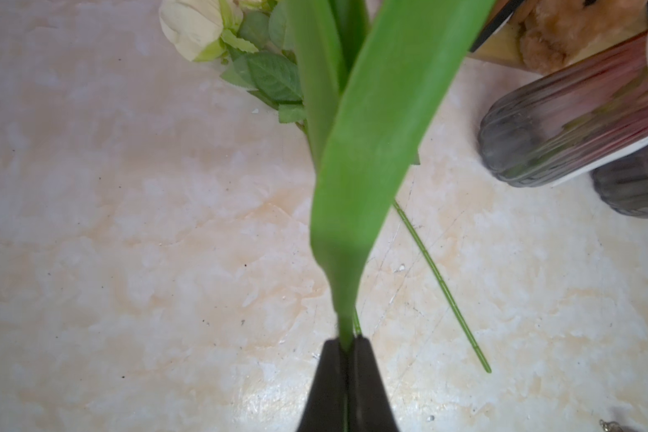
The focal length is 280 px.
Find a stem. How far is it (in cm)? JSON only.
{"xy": [438, 276], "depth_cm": 30.5}
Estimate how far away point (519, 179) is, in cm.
30.7
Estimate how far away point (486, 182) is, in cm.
33.3
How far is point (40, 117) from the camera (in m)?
0.268
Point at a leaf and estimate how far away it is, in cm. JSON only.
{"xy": [253, 31], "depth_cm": 28.8}
